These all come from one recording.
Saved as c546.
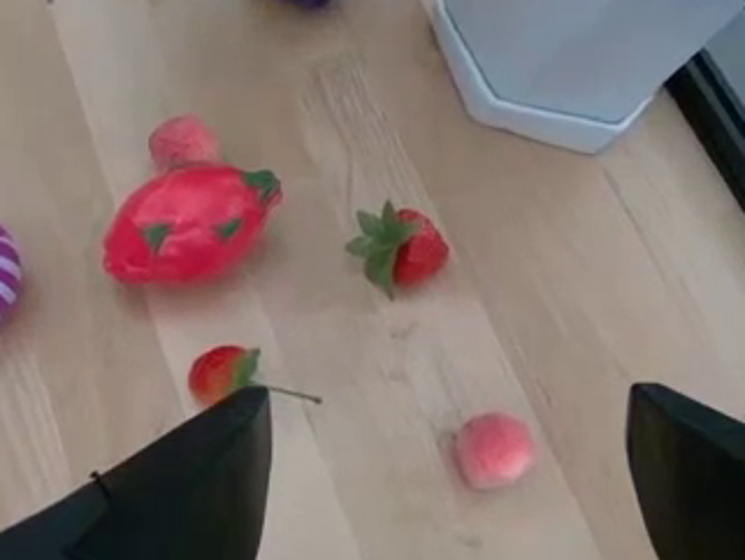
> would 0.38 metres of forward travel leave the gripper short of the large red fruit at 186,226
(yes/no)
No
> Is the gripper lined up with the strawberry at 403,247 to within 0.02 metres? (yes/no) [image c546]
No
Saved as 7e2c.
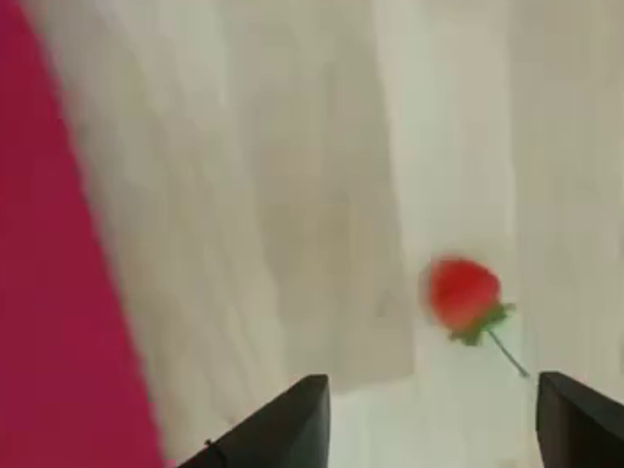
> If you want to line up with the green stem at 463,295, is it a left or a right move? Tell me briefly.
Right.
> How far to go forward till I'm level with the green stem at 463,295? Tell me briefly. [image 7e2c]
0.101 metres in the pointing direction.
